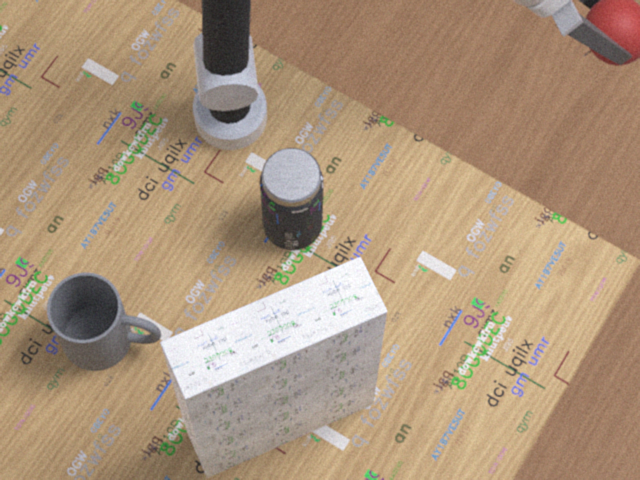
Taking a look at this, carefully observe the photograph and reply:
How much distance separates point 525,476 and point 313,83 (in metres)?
0.798

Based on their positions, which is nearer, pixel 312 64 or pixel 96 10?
pixel 96 10

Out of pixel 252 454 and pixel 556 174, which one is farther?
pixel 556 174

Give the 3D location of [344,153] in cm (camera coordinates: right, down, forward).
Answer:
(2.7, -9.4, 170.1)

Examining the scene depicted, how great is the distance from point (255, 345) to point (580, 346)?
45.6 cm

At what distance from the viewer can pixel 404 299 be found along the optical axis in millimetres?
1642

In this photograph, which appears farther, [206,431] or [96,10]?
[96,10]

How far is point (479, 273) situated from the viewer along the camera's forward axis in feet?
5.423

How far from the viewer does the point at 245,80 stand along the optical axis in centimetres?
157.4

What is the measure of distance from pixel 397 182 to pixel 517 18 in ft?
3.013

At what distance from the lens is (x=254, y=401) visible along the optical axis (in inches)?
54.72

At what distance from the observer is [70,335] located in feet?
5.320

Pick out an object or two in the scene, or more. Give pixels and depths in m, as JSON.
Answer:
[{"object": "box", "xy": [278, 366], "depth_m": 1.323}]

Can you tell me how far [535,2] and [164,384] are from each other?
0.536 metres

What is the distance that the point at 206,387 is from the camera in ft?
4.240

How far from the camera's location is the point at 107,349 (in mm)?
1561

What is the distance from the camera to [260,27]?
2.518 meters

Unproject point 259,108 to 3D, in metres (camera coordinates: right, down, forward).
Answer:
(-0.065, -0.141, 1.681)
